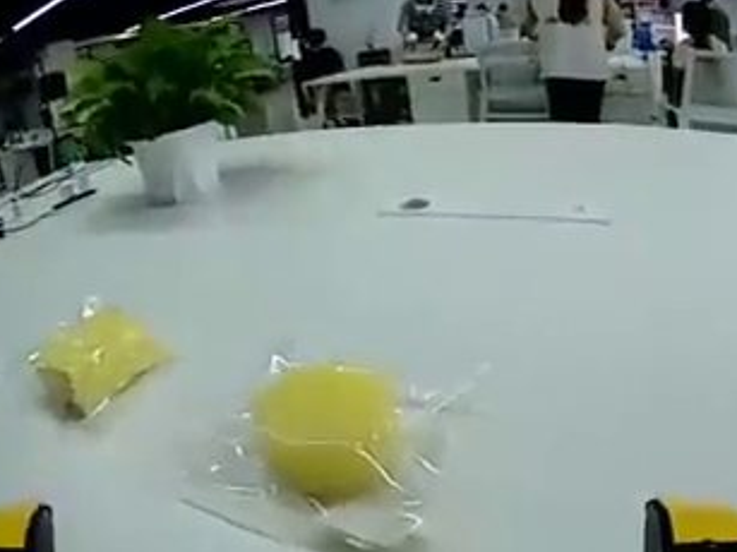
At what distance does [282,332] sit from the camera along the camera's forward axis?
1.377 feet

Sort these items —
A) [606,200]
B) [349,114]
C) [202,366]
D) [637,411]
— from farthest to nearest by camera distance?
[349,114]
[606,200]
[202,366]
[637,411]

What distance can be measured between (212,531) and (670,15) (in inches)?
138.01

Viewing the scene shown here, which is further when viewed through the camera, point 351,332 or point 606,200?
point 606,200

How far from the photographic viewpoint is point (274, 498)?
0.850 ft

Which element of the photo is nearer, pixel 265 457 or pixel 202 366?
pixel 265 457

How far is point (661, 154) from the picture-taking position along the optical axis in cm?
75.5

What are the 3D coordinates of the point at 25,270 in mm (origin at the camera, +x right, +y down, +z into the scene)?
(-555, -13, 684)

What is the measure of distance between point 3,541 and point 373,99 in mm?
4064

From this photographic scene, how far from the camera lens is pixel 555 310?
38.9 cm

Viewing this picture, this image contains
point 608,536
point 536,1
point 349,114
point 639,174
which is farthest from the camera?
point 349,114

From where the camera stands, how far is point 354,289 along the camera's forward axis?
18.53 inches

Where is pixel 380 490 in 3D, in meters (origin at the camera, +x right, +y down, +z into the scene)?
(0.007, 0.113, 0.250)

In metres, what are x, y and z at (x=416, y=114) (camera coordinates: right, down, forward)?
(0.322, -1.073, 3.221)

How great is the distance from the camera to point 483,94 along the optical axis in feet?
10.268

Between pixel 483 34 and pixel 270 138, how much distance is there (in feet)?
14.640

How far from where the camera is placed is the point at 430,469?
263mm

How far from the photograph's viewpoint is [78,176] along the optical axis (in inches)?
53.23

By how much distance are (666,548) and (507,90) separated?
334.8 centimetres

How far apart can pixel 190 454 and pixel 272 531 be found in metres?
0.089

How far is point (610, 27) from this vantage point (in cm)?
229.1

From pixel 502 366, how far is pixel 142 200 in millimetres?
827
